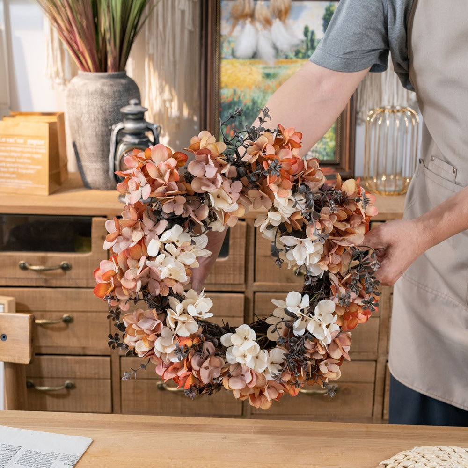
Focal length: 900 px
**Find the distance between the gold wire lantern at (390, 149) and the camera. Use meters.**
2.14m

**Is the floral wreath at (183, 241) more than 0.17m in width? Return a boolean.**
True

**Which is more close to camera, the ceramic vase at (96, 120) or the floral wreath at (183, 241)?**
The floral wreath

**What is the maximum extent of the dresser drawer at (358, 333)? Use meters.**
0.30m

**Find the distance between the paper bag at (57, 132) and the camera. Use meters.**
2.07m

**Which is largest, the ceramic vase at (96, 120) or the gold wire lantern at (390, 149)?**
The ceramic vase

